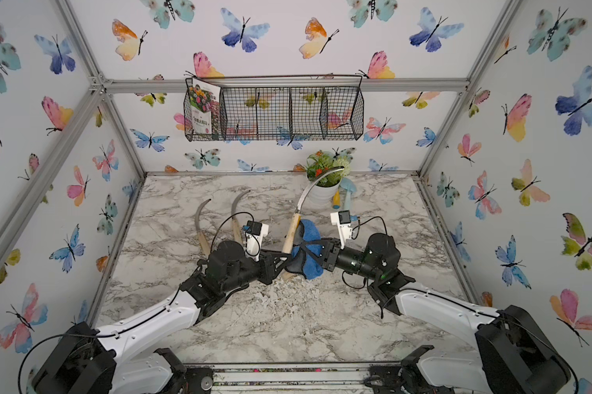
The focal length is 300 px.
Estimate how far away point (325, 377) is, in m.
0.779
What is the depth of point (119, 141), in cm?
109.0
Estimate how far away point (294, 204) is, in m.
1.138
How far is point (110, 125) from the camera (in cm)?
103.3
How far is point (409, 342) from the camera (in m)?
0.822
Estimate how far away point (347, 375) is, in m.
0.774
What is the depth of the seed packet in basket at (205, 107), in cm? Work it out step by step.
Opposite edges: (205, 81), (205, 133)
Physical span ≈ 15.5 cm
Apparent span = 133 - 81 = 52 px
Depth = focal length * physical span / apparent span = 300 * 15.5 / 52 = 89.4 cm
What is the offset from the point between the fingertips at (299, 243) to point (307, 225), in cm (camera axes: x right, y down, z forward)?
2.1, -4.5, 0.1
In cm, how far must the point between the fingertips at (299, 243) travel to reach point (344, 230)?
11.9
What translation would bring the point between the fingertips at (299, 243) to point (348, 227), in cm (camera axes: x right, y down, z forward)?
11.4, -4.3, -4.2
